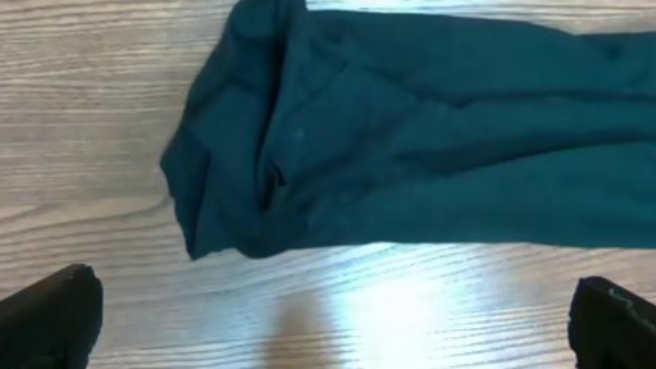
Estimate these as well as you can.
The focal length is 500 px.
Ignoring sideways offset, the garment @ (383, 127) is ahead of the fingertips along the approach axis by 26 cm.
To grasp the garment @ (383, 127), the jaws have to slide right.
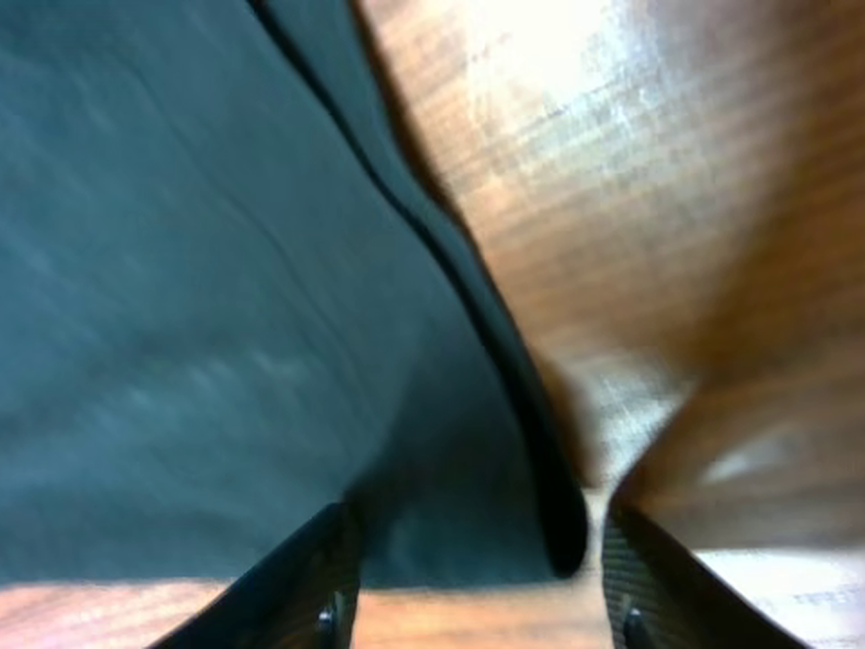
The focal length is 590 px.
Ignoring sideways offset, the garment @ (218, 354) is ahead of the fingertips along the approach axis by 2 cm.
To grasp the garment @ (218, 354), the jaws have to slide left.
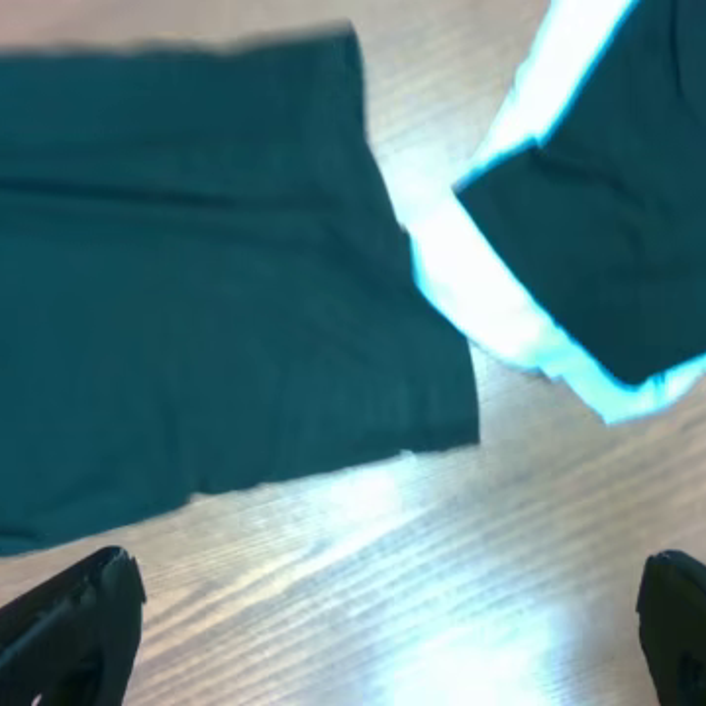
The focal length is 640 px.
Ignoring sideways offset, the garment @ (104, 324) is ahead of the fingertips along the approach axis by 30 cm.
To grasp the garment @ (104, 324), the jaws have to slide left.
